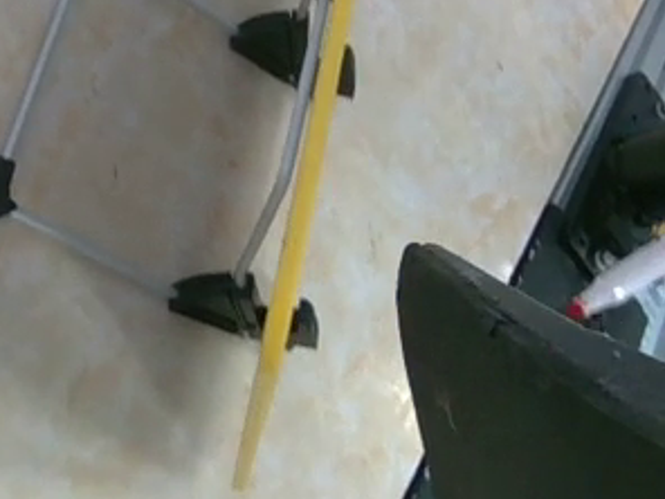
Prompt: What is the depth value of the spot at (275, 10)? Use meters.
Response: approx. 0.536 m

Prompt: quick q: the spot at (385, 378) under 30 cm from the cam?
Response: no

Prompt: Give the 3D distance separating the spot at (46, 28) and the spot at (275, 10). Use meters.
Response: approx. 0.153 m

